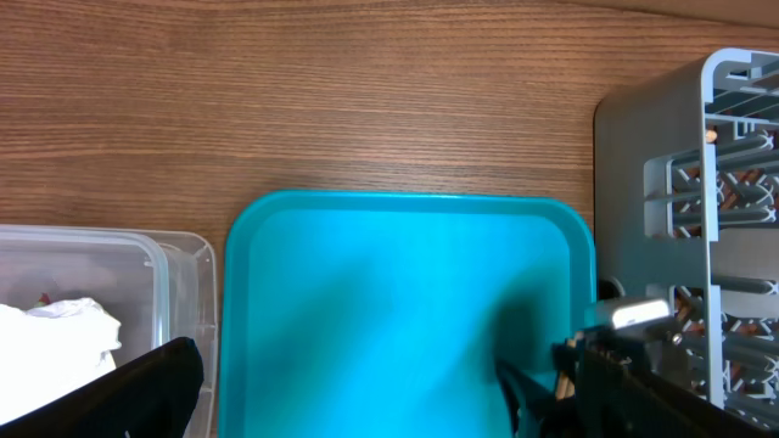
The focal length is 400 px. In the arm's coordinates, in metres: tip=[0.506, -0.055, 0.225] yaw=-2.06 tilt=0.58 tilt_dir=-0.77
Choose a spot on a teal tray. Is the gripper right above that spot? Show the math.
Teal tray: at (393, 287)
Spot straight below the gripper: (338, 288)
Offset right in the image ≈ 0.044 m
Offset up in the image ≈ 0.001 m
Image right, in the arm's axes = (cos(yaw), sin(yaw)) = (cos(-2.06), sin(-2.06)) = (-0.470, -0.883)
Image up, in the arm's axes = (-sin(yaw), cos(yaw)) = (0.883, -0.470)
Move = offset right · image right + offset up · image up = 0.044 · (-0.470, -0.883) + 0.001 · (0.883, -0.470) = (-0.020, -0.039) m
New position = tip + move = (0.506, -0.055) + (-0.020, -0.039) = (0.486, -0.094) m
Distance to move = √((-0.020)² + (-0.039)²) = 0.044 m
Lined up (within 0.02 m)? 0.044 ≥ 0.02, so no
